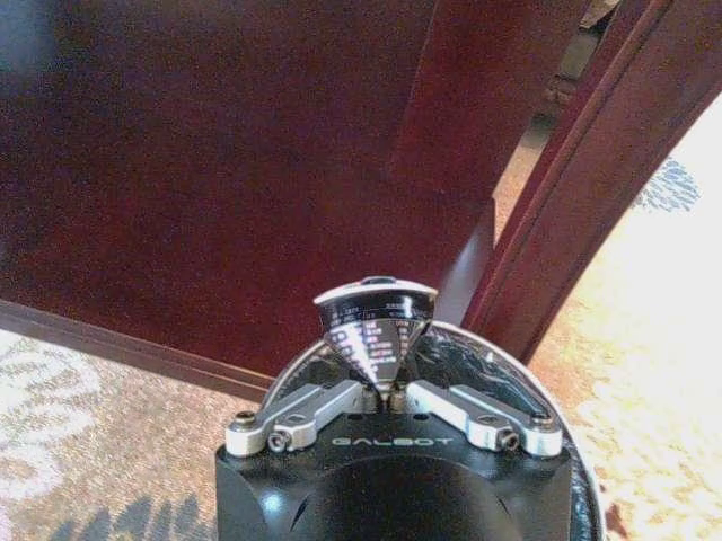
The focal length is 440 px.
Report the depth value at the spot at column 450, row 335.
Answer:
35.5 cm
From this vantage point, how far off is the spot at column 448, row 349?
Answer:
36.2 cm
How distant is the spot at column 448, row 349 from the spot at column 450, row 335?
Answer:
1.5 cm
